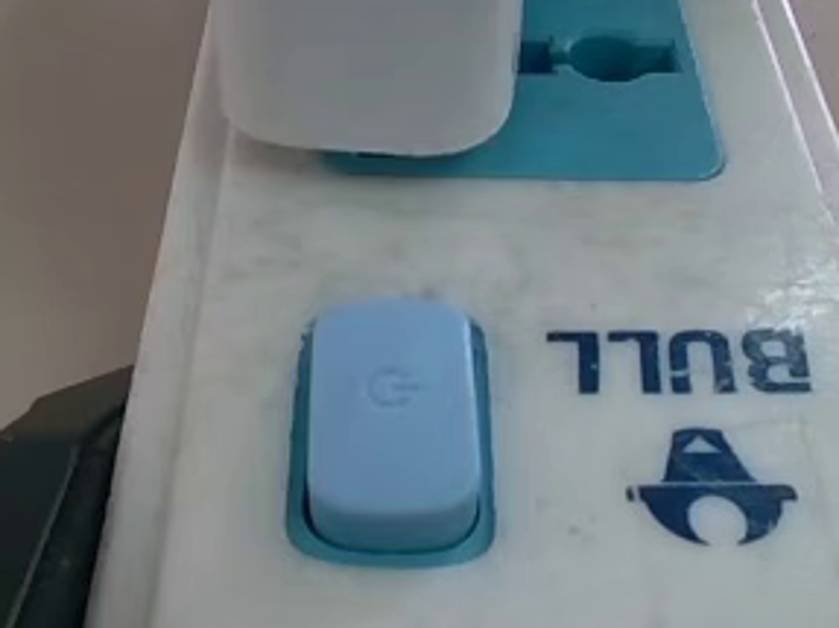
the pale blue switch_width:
11 millimetres
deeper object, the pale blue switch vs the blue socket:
The blue socket
